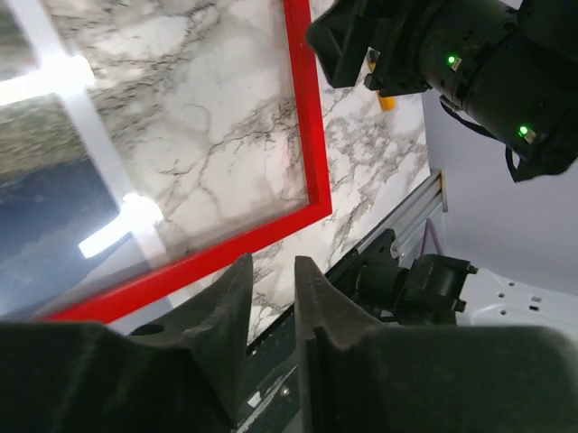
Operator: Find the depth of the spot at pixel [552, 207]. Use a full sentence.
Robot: The camera depth at the spot at pixel [552, 207] is 57.3 cm.
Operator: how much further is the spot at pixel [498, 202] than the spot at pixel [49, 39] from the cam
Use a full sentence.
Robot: Along the optical axis, the spot at pixel [498, 202] is offset behind the spot at pixel [49, 39] by 41.5 cm.
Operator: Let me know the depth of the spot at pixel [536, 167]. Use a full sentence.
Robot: The distance from the camera to the spot at pixel [536, 167] is 18.2 cm.
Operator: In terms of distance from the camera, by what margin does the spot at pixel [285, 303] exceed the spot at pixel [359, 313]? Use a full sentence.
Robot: Measured from the camera, the spot at pixel [285, 303] sits behind the spot at pixel [359, 313] by 31.4 cm.
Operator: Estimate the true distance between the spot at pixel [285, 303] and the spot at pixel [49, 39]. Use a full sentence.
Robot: Between the spot at pixel [285, 303] and the spot at pixel [49, 39], the distance is 31.1 cm.
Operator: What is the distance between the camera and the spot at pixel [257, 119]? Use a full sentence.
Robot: The camera sees the spot at pixel [257, 119] at a depth of 34.3 cm.
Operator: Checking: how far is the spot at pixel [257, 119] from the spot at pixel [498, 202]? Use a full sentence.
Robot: Between the spot at pixel [257, 119] and the spot at pixel [498, 202], the distance is 49.7 cm.
